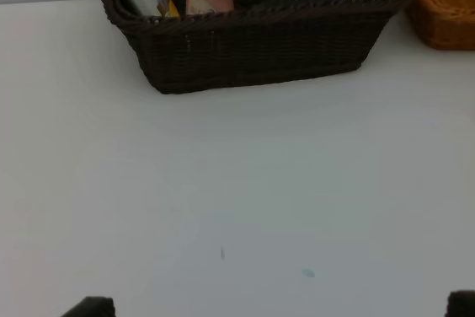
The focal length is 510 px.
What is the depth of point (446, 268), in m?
0.338
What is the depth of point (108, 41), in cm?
47.3
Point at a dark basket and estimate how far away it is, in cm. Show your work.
Position in the image: (253, 51)
Endpoints: (126, 37), (377, 37)
Size in the image = 377 - 126 = 251 px
Real size ≈ 19.8 cm
Depth = focal length · real size / size in the image = 510 · 19.8 / 251 = 40.2 cm
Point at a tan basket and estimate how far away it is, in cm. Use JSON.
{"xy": [472, 18], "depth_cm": 44.0}
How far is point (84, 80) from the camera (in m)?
0.436
